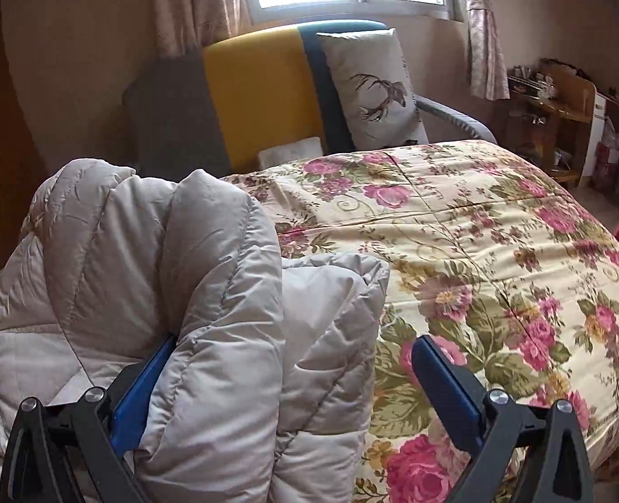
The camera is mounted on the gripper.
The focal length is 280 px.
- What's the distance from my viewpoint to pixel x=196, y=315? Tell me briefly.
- Approximately 9.9 centimetres.
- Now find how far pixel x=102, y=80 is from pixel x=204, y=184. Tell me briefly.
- It comes to 149.7 centimetres.
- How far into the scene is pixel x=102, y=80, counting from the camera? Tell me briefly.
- Approximately 88.8 centimetres.
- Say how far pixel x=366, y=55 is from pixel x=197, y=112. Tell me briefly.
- Around 67.8 centimetres, point to point.
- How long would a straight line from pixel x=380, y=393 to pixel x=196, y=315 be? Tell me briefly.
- Approximately 15.2 centimetres.
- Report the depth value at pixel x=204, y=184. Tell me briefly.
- About 13.1 centimetres from the camera.
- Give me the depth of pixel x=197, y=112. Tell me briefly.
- Roughly 91.2 centimetres from the viewpoint.
